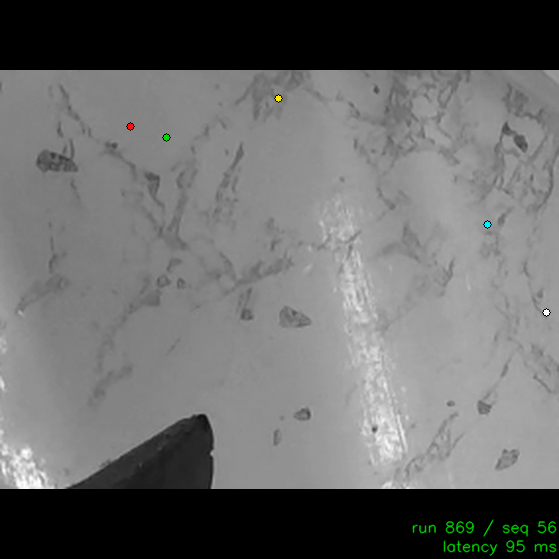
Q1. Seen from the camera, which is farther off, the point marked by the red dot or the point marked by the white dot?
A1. point marked by the white dot

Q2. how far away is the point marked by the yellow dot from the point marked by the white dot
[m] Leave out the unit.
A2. 0.127

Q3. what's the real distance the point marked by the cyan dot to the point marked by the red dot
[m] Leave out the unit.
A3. 0.124

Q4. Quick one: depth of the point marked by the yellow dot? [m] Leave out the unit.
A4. 0.249

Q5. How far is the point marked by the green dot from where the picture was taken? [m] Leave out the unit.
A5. 0.242

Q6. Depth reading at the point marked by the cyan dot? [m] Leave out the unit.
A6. 0.272

